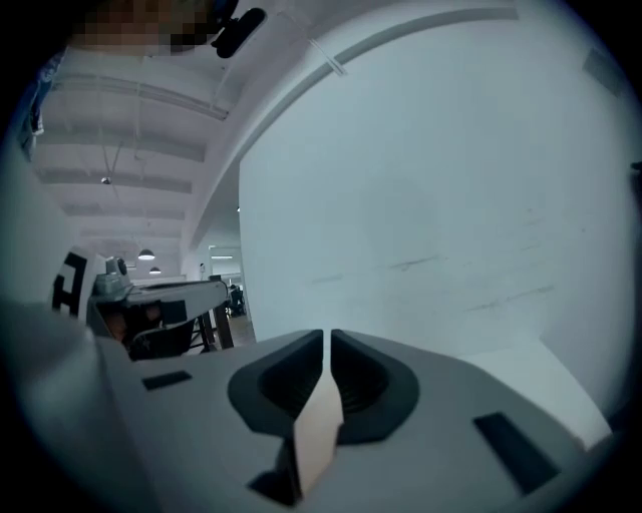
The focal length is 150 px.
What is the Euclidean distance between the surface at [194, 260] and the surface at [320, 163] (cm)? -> My estimate is 477.9cm.
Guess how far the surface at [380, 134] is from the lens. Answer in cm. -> It's 42.7cm away.
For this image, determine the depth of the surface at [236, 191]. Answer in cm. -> Maybe 155.4cm.
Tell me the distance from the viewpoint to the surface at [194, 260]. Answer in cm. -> Around 356.5cm.
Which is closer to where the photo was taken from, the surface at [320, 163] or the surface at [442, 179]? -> That's the surface at [442, 179].
